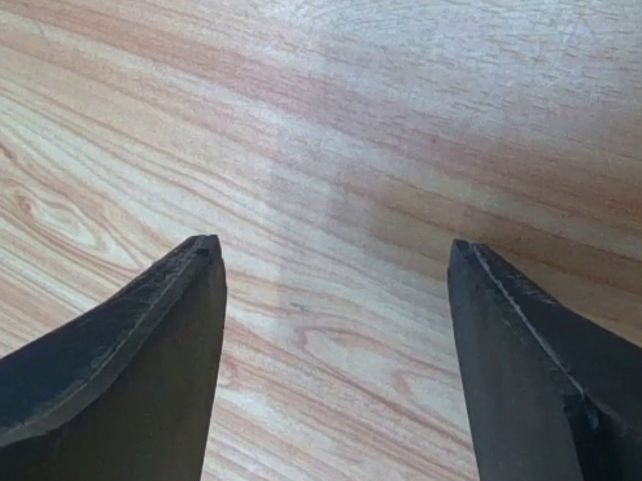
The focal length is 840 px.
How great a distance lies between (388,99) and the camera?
15.3 centimetres

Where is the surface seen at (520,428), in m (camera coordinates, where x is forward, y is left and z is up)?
(0.108, -0.025, -0.024)

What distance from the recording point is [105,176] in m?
0.204

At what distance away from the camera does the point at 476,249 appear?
5.63 inches

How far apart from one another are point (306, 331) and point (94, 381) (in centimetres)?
9.5

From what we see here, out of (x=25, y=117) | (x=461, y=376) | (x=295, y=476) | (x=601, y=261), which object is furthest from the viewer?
(x=25, y=117)

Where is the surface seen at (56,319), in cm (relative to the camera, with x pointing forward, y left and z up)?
(23.2, 7.1, -2.1)

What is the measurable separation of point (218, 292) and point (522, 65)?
0.214 ft

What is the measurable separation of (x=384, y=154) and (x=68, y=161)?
93mm

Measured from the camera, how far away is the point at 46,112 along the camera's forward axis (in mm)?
211

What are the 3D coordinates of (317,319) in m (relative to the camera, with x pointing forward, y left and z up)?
(0.178, 0.001, -0.016)

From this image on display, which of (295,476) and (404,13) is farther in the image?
(295,476)

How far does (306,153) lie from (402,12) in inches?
1.41

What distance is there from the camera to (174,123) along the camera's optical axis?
18.6cm

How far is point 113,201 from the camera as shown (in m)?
0.205

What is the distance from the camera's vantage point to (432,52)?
0.145 m

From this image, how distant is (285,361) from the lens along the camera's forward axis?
0.611 ft

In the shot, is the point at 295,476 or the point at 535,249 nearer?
the point at 535,249

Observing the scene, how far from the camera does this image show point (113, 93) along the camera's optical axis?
0.195 meters

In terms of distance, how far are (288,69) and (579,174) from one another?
61 millimetres

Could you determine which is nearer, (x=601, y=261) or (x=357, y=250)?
(x=601, y=261)

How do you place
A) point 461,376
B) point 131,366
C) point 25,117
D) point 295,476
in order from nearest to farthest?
point 131,366 → point 461,376 → point 295,476 → point 25,117
